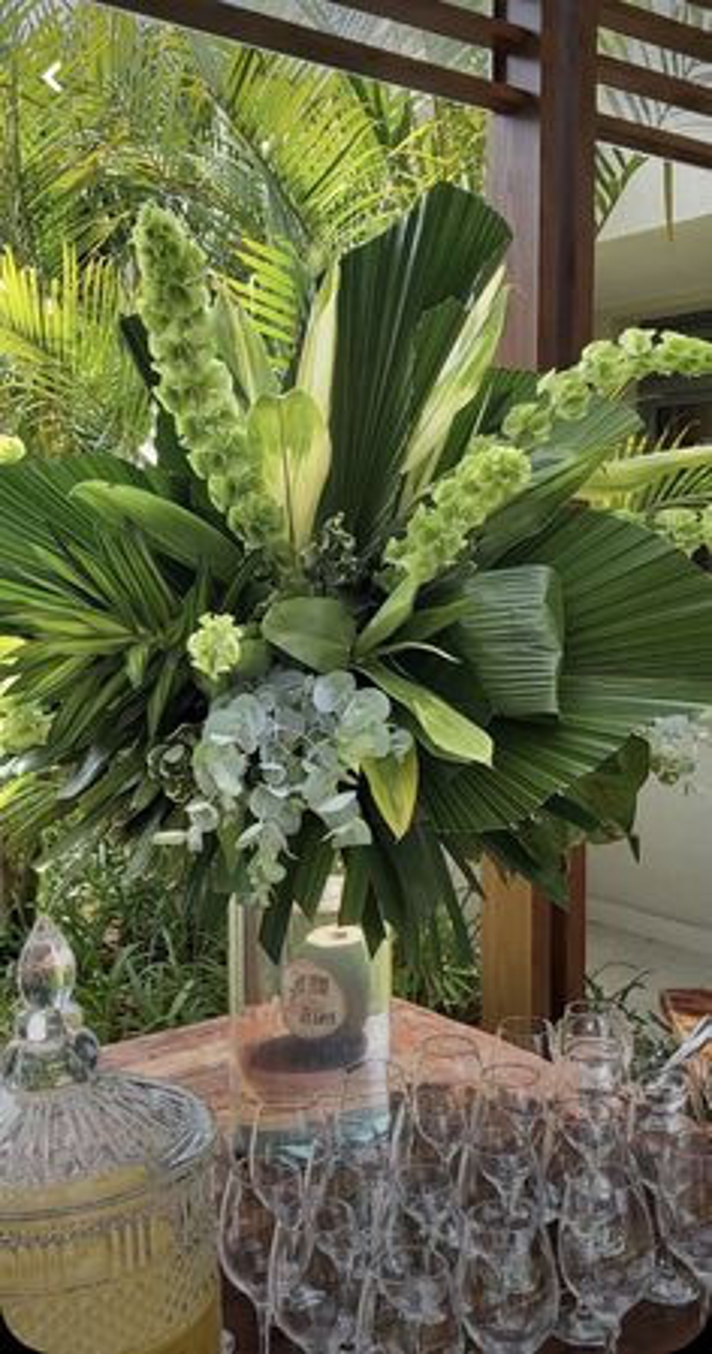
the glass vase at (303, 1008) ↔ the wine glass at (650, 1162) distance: 34 cm.
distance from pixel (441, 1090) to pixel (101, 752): 46 cm.
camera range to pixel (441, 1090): 174 cm.
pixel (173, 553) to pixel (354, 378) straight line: 21 cm.
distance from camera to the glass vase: 175 cm.
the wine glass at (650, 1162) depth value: 168 cm.
